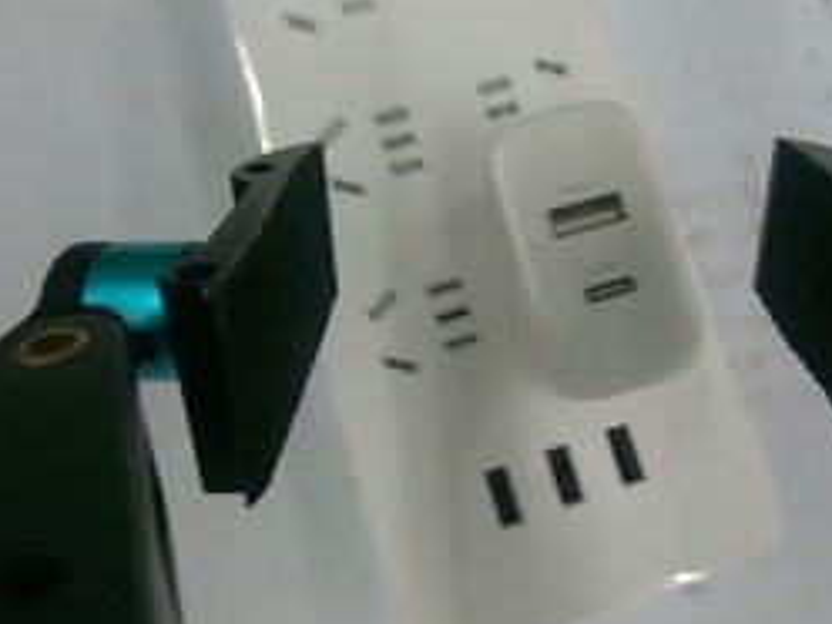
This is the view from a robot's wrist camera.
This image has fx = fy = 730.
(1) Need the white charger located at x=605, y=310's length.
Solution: In the real world, the longest dimension of the white charger located at x=605, y=310 is about 6.5 cm.
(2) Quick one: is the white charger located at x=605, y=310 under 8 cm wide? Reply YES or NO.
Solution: YES
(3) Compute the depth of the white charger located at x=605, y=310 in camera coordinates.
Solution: From the viewpoint of this photo, the white charger located at x=605, y=310 is 16.3 cm away.
